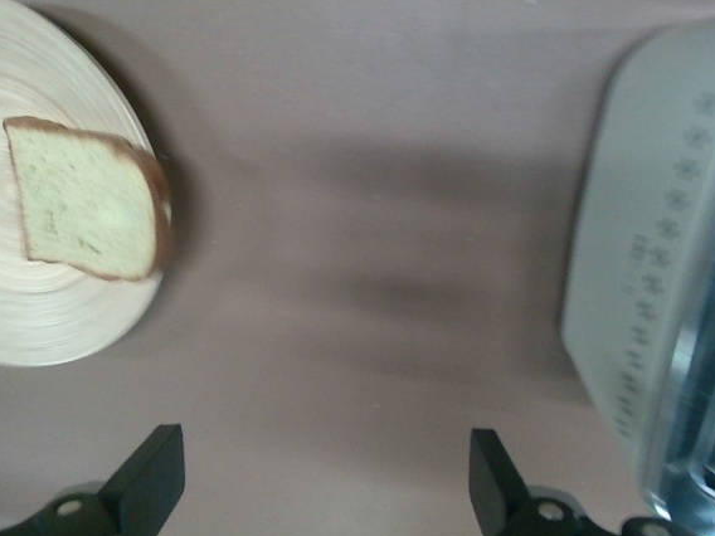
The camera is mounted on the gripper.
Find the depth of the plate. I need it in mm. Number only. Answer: 428
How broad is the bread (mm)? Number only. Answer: 121
